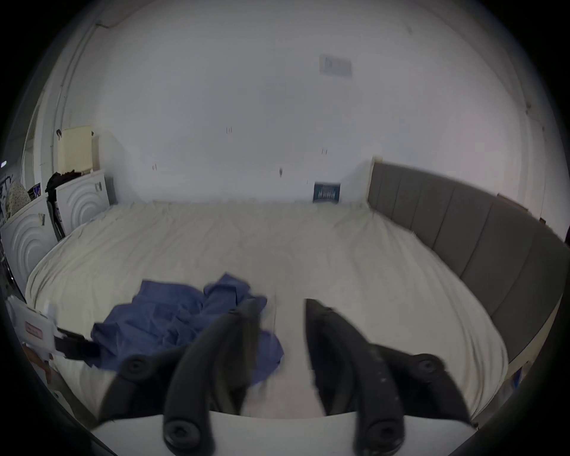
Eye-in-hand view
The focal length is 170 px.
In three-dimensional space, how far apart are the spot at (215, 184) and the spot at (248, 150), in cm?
approx 31.7 cm
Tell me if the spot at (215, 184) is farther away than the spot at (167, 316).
Yes.
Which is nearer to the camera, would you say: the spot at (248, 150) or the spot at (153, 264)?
I'd say the spot at (153, 264).
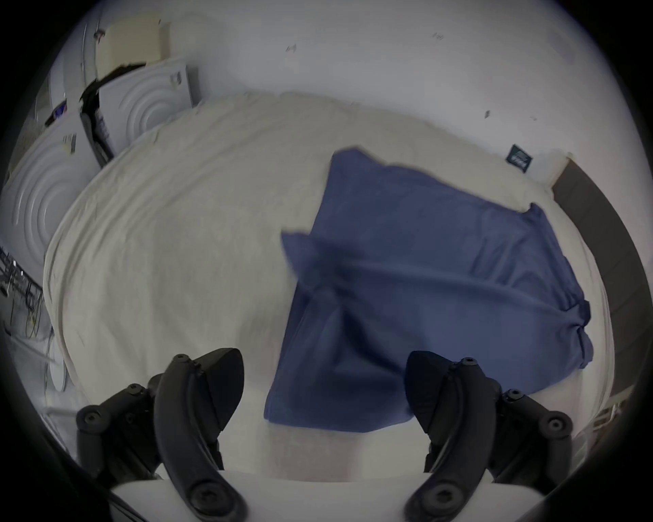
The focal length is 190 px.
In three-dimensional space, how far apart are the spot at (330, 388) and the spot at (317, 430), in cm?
approx 3.6 cm
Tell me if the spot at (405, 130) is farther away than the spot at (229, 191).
Yes.
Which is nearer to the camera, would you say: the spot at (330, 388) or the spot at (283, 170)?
I'd say the spot at (330, 388).
